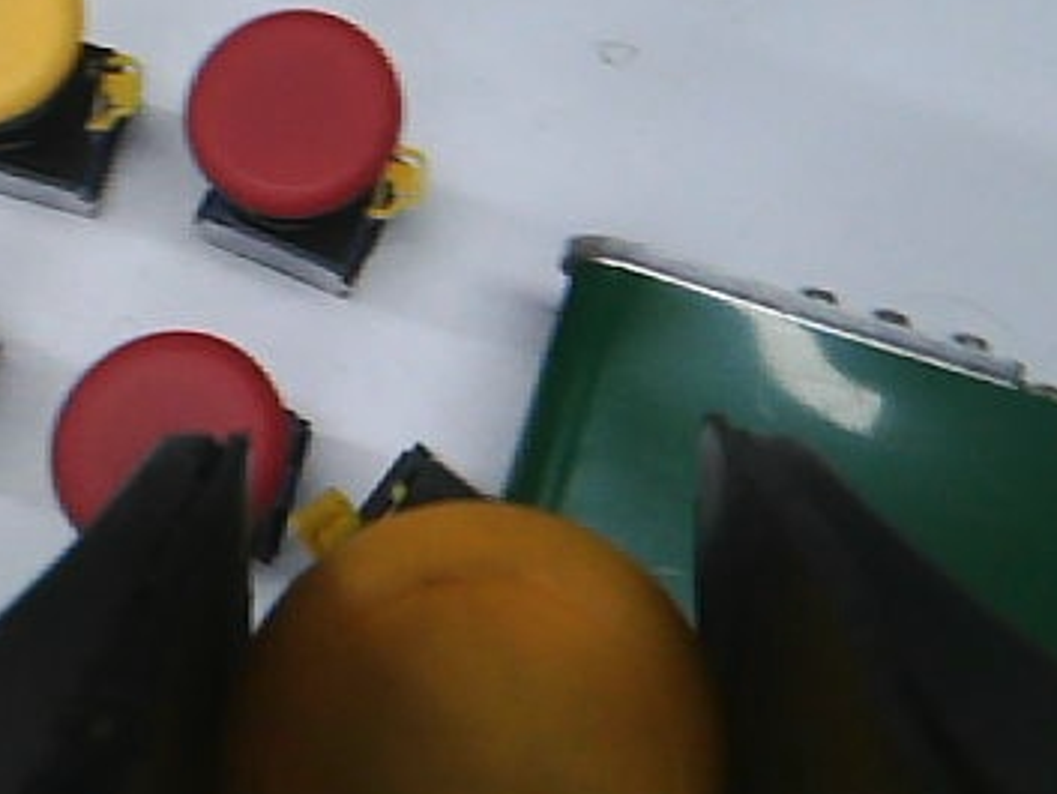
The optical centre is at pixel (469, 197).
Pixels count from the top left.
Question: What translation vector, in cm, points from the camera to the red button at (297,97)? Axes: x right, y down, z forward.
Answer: (-3.0, -1.7, 25.5)

